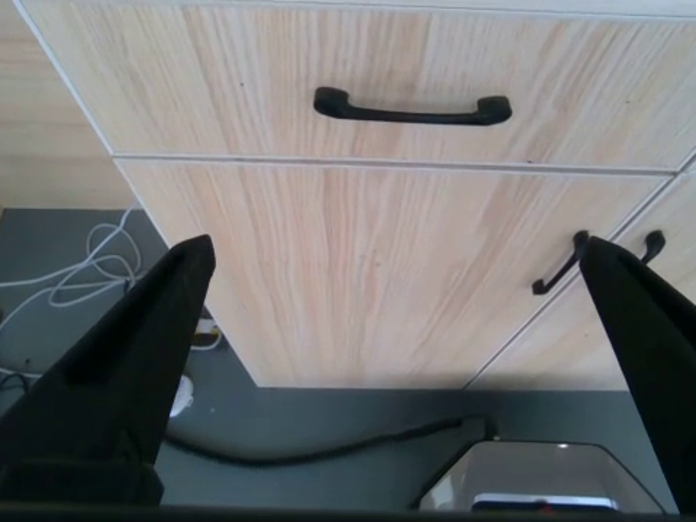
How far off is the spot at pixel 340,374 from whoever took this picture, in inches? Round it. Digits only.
33

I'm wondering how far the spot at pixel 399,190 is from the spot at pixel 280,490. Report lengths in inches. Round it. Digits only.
27

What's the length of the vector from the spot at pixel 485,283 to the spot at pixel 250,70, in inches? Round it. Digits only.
13

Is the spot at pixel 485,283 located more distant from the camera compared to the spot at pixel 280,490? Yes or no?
no

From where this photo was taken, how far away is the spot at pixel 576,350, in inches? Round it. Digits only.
28

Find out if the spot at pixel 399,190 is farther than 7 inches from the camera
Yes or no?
yes

